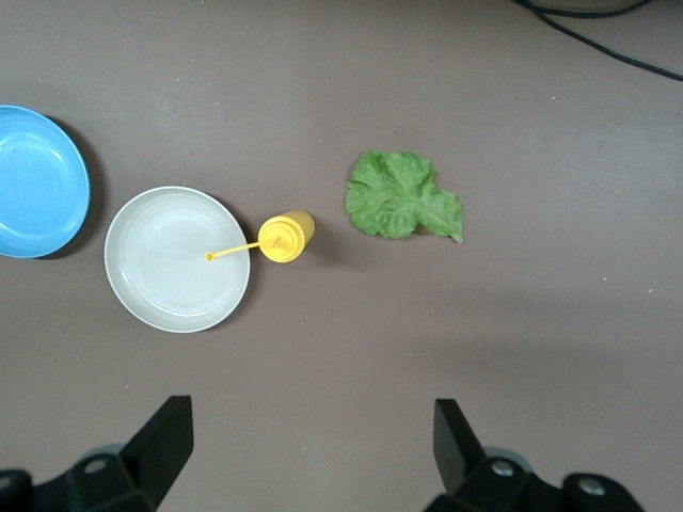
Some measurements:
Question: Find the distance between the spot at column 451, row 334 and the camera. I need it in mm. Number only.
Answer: 575

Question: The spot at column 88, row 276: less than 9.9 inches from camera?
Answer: No.

